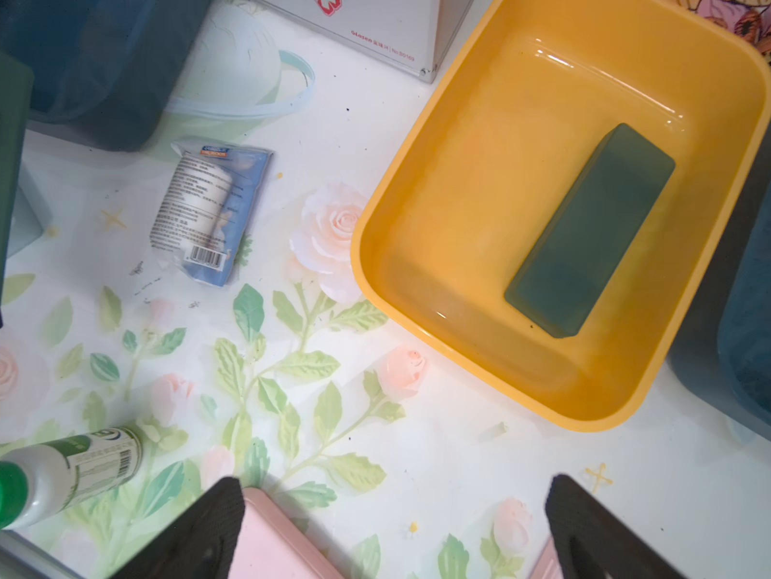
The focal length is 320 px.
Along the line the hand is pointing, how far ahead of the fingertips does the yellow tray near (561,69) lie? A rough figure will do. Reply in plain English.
To be level with the yellow tray near (561,69), the gripper must still advance 35 cm.
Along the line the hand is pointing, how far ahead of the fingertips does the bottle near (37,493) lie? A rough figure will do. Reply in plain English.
To be level with the bottle near (37,493), the gripper must still advance 7 cm.
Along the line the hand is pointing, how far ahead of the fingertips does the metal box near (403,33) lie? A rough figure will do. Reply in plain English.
To be level with the metal box near (403,33), the gripper must still advance 33 cm.
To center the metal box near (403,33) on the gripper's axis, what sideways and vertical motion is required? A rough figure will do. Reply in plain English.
To line the gripper up with the metal box near (403,33) in its own frame, it should move 1 cm to the right and 17 cm up.
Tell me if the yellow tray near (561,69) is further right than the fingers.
yes
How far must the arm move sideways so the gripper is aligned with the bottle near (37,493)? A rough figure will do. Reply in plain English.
Taken left-right from the claw, the bottle near (37,493) is located 24 cm to the left.
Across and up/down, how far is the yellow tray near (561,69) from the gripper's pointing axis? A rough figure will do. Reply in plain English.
To line the gripper up with the yellow tray near (561,69) in its own frame, it should move 18 cm to the right and 14 cm up.
